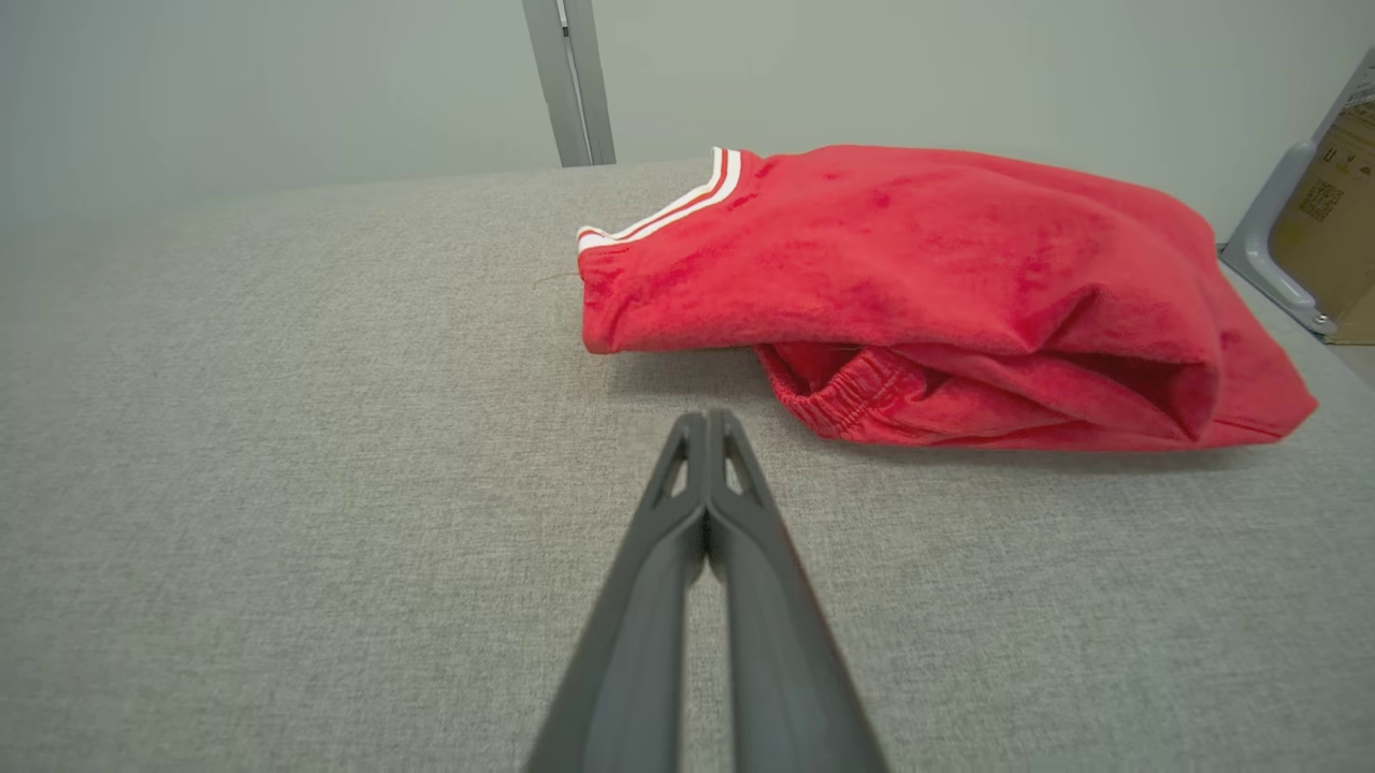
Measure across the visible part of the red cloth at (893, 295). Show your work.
Real span ≈ 20.8 cm
Endpoints: (585, 284), (1247, 309)
Apparent span = √((1247 - 585)² + (309 - 284)²) = 662 px
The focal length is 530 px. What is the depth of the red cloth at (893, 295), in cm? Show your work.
Distance = focal length · real span / apparent span = 530 · 20.8 / 662 = 16.7 cm
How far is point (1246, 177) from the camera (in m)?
0.640
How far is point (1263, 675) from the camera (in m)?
0.120
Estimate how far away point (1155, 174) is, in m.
0.649
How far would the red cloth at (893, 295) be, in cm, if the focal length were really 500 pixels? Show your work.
Distance = focal length · real span / apparent span = 500 · 20.8 / 662 = 15.7 cm
